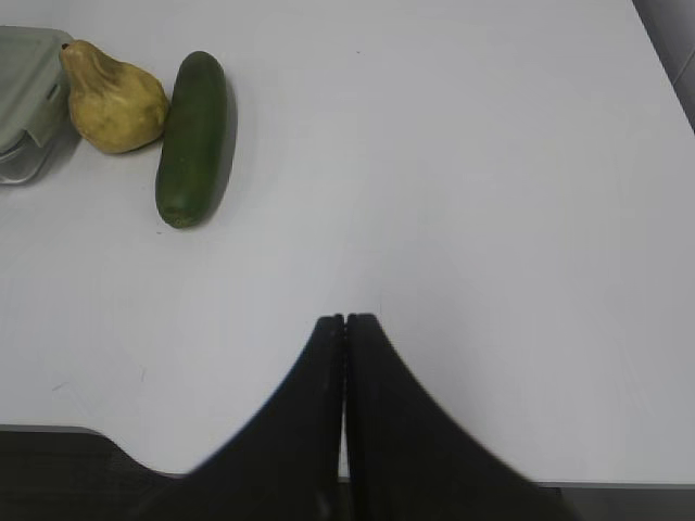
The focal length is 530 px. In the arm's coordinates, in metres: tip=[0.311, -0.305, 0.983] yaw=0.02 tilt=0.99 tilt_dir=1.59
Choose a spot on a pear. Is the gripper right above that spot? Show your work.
Pear: pixel (119, 105)
Where the gripper would land: (334, 488)
Error right in the picture ≈ -0.162 m
Error up in the picture ≈ 0.259 m
Picture right, in the arm's axes = (cos(yaw), sin(yaw)) = (cos(0.02), sin(0.02)) = (1.000, 0.020)
Picture up, in the arm's axes = (-sin(yaw), cos(yaw)) = (-0.020, 1.000)
Move = error right · picture right + error up · picture up = -0.162 · (1.000, 0.020) + 0.259 · (-0.020, 1.000) = (-0.167, 0.256) m
Target = tip + move = (0.311, -0.305) + (-0.167, 0.256) = (0.144, -0.049) m
Length of the move = √((-0.167)² + 0.256²) = 0.306 m
Lined up (within 0.02 m)? 0.306 ≥ 0.02, so no
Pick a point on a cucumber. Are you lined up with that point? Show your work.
Cucumber: pixel (189, 173)
Where the gripper would land: (334, 488)
Error right in the picture ≈ -0.105 m
Error up in the picture ≈ 0.204 m
Picture right, in the arm's axes = (cos(yaw), sin(yaw)) = (cos(0.02), sin(0.02)) = (1.000, 0.020)
Picture up, in the arm's axes = (-sin(yaw), cos(yaw)) = (-0.020, 1.000)
Move = error right · picture right + error up · picture up = -0.105 · (1.000, 0.020) + 0.204 · (-0.020, 1.000) = (-0.109, 0.202) m
Target = tip + move = (0.311, -0.305) + (-0.109, 0.202) = (0.202, -0.103) m
Length of the move = √((-0.109)² + 0.202²) = 0.230 m
Lined up (within 0.02 m)? 0.230 ≥ 0.02, so no
